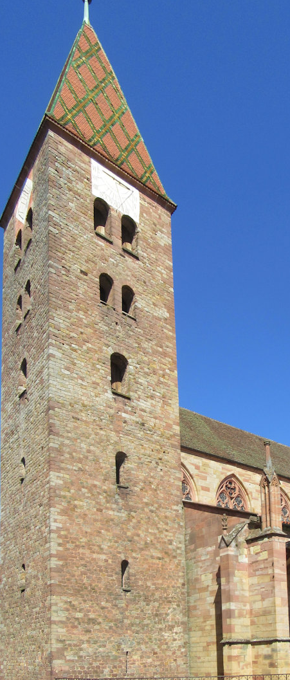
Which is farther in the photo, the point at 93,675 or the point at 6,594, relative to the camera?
the point at 6,594

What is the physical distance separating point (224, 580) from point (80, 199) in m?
11.1

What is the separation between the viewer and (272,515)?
16.8 meters

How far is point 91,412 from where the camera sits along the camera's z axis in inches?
682

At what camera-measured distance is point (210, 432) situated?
90.5ft

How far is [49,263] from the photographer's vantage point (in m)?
18.0

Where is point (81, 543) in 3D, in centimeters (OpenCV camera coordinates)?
(-148, 471, 1580)

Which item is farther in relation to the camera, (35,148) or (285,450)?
(285,450)

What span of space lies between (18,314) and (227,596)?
9.96 m

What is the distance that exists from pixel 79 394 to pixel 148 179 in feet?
31.2

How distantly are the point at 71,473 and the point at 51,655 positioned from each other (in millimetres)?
3917

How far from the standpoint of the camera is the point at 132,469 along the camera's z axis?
18.0 metres

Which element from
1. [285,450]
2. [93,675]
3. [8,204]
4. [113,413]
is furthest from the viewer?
[285,450]

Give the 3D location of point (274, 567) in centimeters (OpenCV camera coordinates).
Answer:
(305, 537, 1606)

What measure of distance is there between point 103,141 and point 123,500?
1158cm

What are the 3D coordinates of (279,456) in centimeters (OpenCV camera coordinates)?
(631, 546, 3189)

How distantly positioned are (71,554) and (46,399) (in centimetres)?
366

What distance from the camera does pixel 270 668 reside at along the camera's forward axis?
50.4 feet

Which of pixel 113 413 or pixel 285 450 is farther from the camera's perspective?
pixel 285 450

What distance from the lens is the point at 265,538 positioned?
16503 millimetres

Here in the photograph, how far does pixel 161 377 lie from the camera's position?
2016cm

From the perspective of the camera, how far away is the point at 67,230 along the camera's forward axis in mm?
18828

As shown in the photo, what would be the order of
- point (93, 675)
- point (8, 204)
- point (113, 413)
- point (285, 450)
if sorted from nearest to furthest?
point (93, 675) → point (113, 413) → point (8, 204) → point (285, 450)
